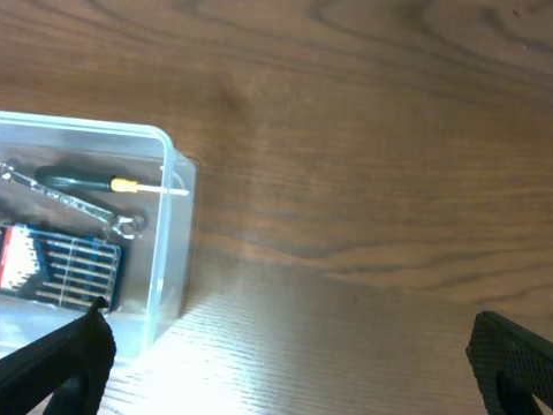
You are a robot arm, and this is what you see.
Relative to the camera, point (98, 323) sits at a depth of 9 cm.
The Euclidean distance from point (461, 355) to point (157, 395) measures 30 cm.
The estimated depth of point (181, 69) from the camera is 39 cm.
